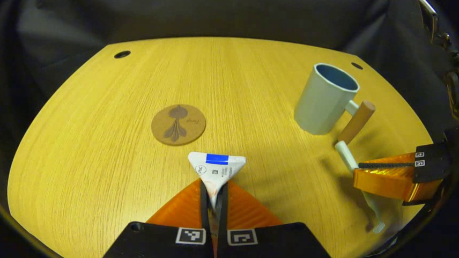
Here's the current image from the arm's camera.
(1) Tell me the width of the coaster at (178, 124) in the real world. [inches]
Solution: 3.3 inches
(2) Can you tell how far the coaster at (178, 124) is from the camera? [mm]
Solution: 250 millimeters
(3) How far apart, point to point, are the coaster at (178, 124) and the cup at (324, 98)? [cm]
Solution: 21.4 centimeters
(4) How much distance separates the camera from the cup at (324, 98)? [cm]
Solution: 20.1 centimeters
